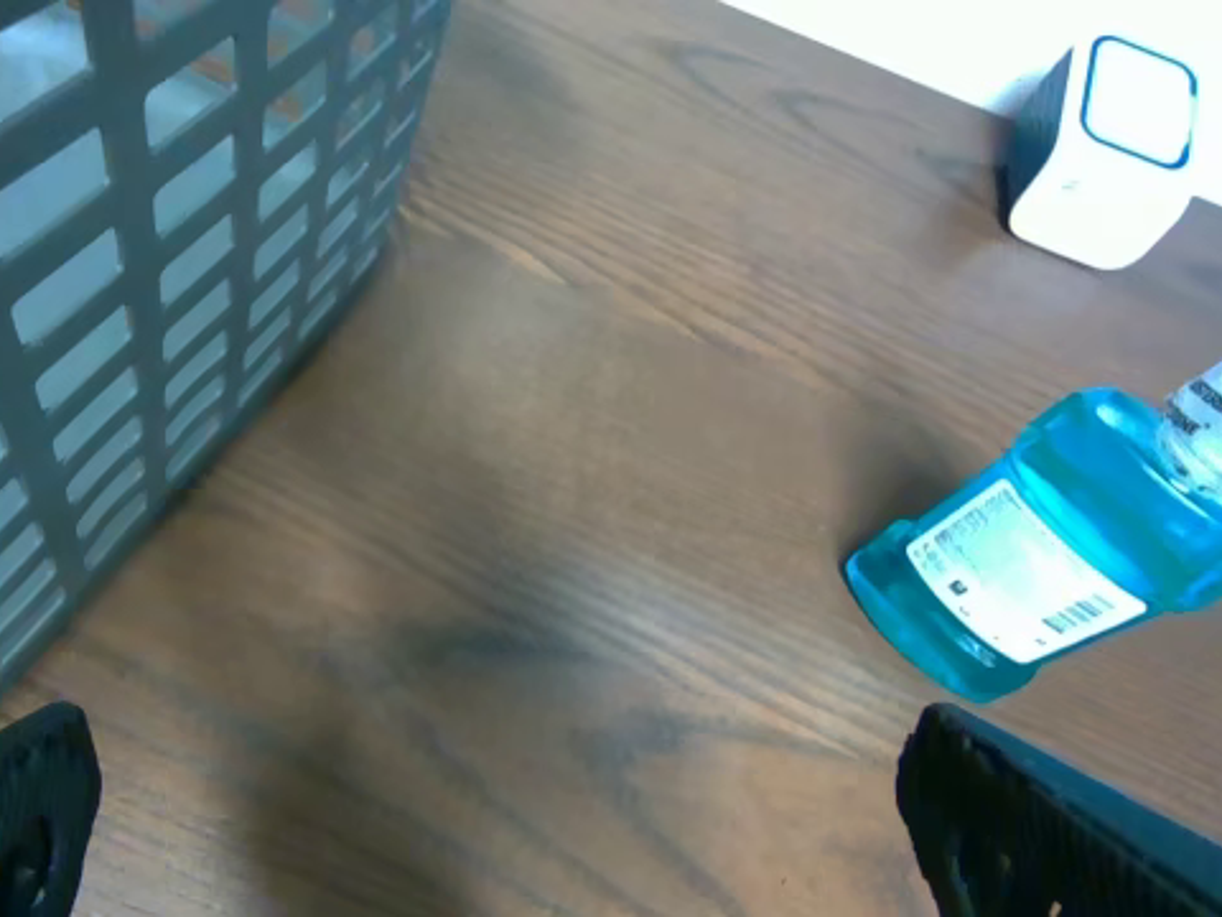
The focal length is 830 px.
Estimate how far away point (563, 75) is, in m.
0.501
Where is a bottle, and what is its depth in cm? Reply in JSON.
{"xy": [1111, 531], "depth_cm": 25.7}
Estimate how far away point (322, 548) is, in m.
0.310
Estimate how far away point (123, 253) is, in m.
0.186
